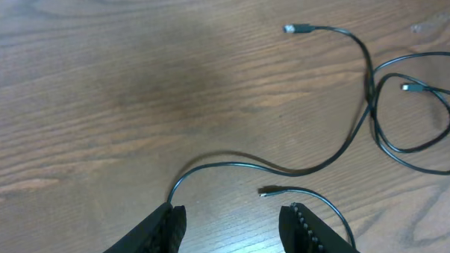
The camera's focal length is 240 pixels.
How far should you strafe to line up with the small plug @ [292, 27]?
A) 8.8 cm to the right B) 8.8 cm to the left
A

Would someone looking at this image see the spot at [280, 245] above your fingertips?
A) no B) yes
A

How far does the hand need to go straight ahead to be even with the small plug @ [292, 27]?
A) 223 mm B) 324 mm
B

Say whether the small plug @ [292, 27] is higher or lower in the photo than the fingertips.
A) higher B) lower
A

